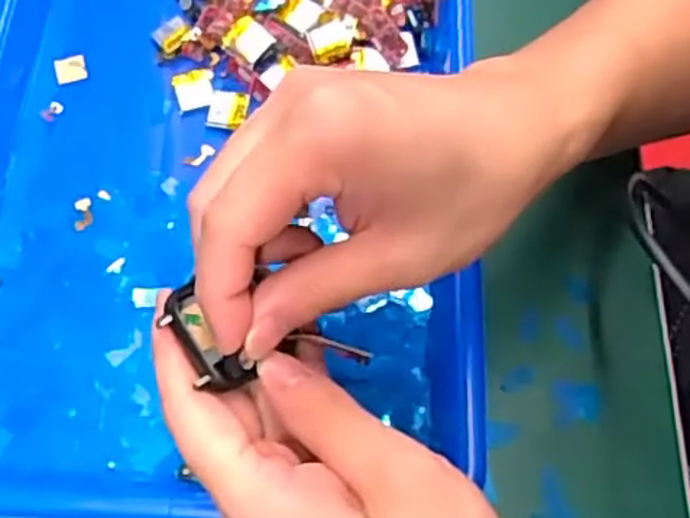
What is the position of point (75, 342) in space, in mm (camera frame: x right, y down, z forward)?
(-123, 38, 380)

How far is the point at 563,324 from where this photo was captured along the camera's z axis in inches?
15.60

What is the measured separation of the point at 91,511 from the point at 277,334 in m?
0.13

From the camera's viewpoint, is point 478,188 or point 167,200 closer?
point 478,188

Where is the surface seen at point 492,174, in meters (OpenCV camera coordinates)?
(0.045, -0.026, 0.255)

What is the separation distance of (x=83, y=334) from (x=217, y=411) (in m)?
0.15

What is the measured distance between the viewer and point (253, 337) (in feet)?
0.86

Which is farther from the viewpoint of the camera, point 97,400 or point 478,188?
point 97,400

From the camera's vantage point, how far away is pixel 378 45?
42.6 cm

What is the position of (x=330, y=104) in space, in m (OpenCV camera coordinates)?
(-0.004, -0.044, 0.233)

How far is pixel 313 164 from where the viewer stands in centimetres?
23.2

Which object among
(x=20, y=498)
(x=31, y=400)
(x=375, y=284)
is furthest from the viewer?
(x=31, y=400)

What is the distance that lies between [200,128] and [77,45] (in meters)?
0.09

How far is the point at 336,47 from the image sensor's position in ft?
1.39

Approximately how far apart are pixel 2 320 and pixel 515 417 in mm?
238

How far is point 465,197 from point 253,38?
0.21m

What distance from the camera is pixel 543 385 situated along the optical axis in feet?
1.26

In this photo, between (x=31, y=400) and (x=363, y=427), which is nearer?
(x=363, y=427)

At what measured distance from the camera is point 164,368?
260 mm

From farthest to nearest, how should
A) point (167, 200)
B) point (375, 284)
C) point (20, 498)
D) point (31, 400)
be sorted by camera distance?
point (167, 200), point (31, 400), point (20, 498), point (375, 284)

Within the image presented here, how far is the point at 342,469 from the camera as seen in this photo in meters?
0.25

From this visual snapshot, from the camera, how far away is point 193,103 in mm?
426
